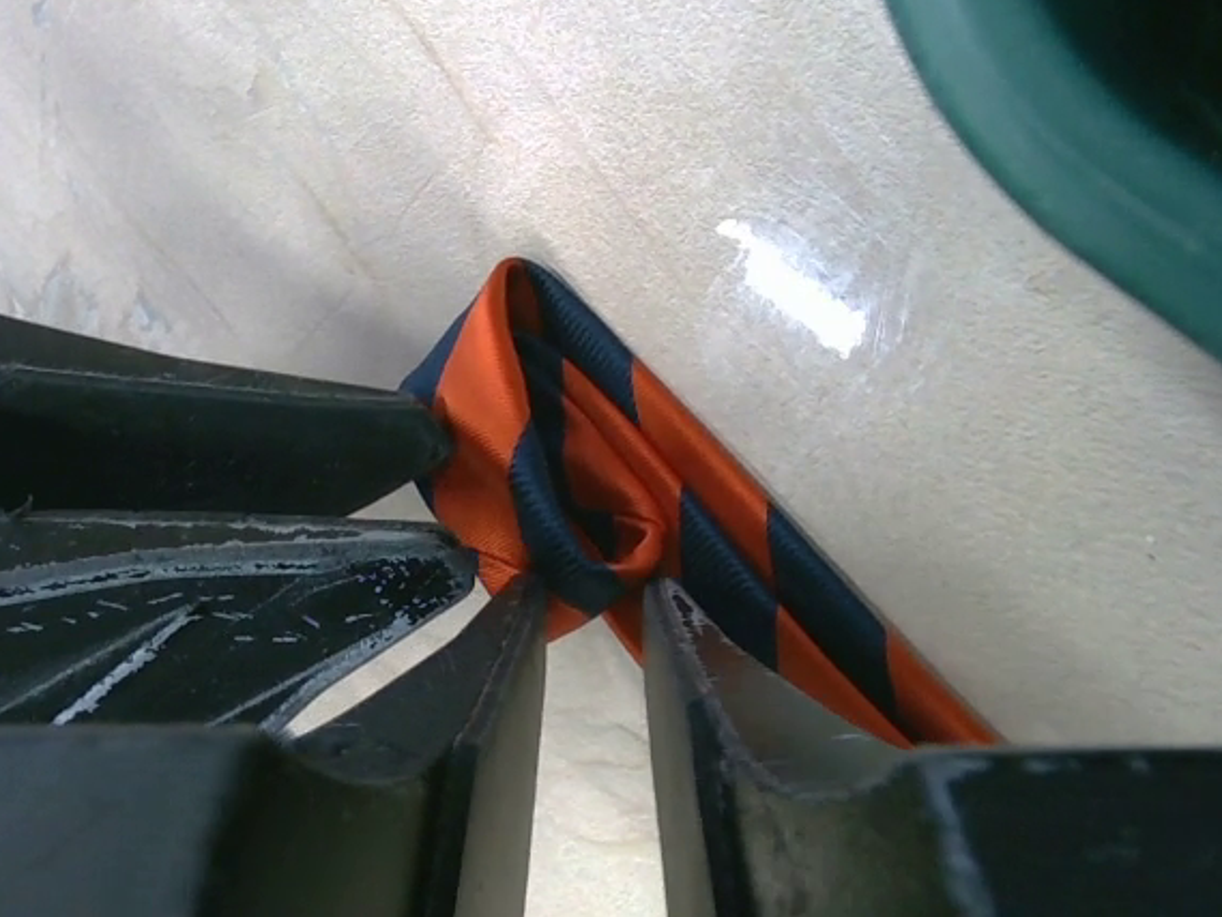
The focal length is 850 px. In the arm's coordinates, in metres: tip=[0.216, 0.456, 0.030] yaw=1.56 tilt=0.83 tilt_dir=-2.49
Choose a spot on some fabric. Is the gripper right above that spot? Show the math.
Fabric: at (585, 479)
Where the gripper would land: (591, 589)
Offset right in the picture: about -0.003 m
Offset up in the picture: about 0.018 m
Picture right, in the arm's axes = (cos(yaw), sin(yaw)) = (cos(1.56), sin(1.56)) = (0.011, 1.000)
Picture up, in the arm's axes = (-sin(yaw), cos(yaw)) = (-1.000, 0.011)
Move = offset right * picture right + offset up * picture up = -0.003 * (0.011, 1.000) + 0.018 * (-1.000, 0.011) = (-0.018, -0.003) m
Target = tip + move = (0.216, 0.456) + (-0.018, -0.003) = (0.198, 0.453) m
Length of the move = sqrt((-0.018)^2 + (-0.003)^2) = 0.018 m
Lined up (within 0.02 m)? 0.018 < 0.02, so yes
